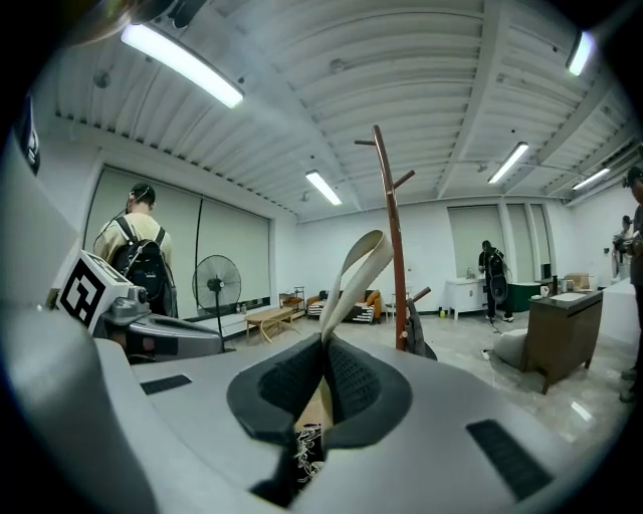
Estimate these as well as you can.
1. Compute the depth of the surface at <431, 333> in camera coordinates. Measure in metres.
2.49 metres
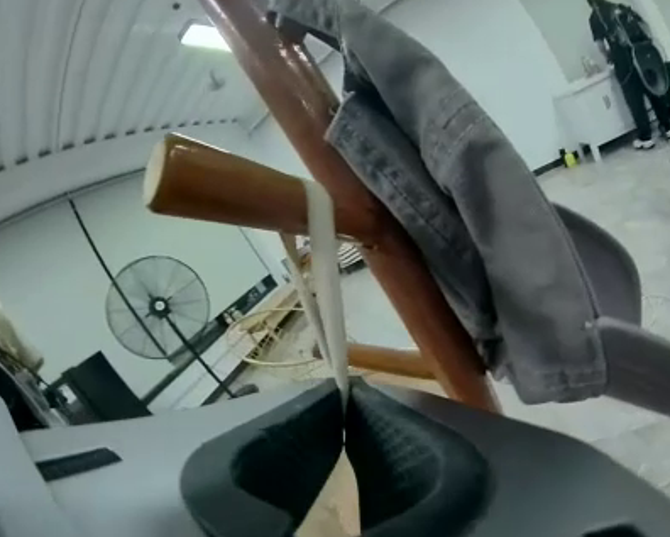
2. Compute the depth of the surface at <132, 312> in camera coordinates. Measure in metres.
1.83 metres
